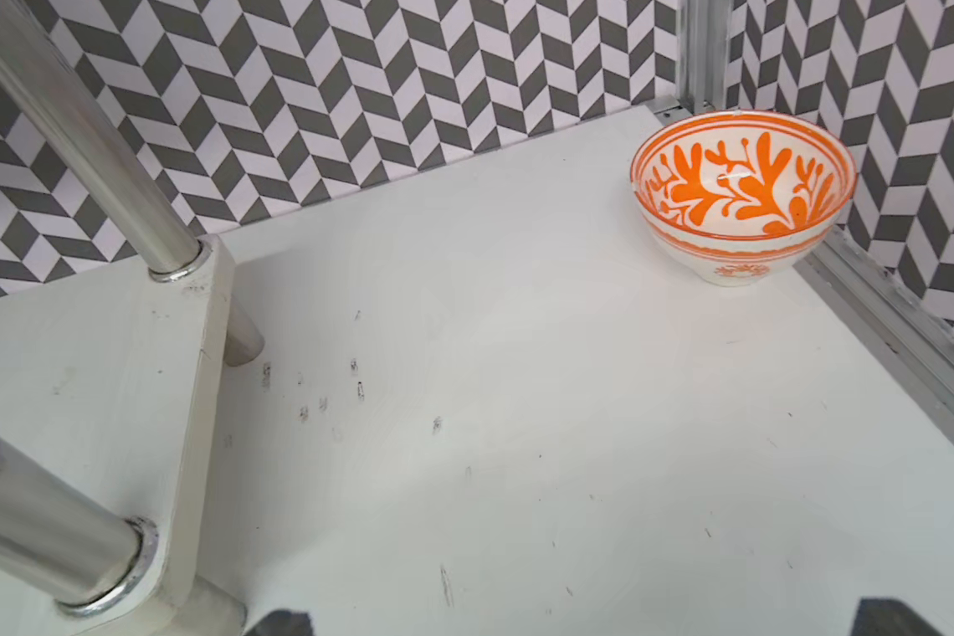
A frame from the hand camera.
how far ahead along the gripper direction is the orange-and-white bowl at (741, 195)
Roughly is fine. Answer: Ignoring sideways offset, the orange-and-white bowl at (741, 195) is ahead of the fingertips along the approach axis by 11 inches.
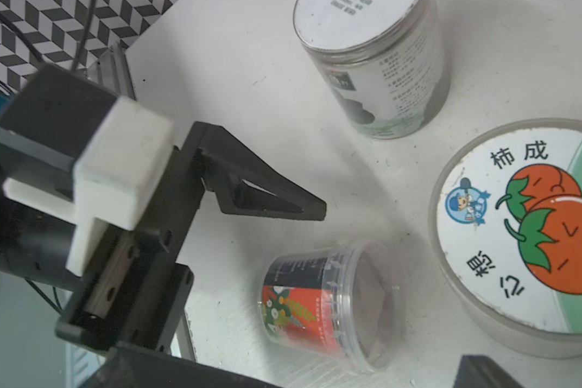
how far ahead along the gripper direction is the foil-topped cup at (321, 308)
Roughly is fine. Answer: Ignoring sideways offset, the foil-topped cup at (321, 308) is ahead of the fingertips along the approach axis by 3 inches.
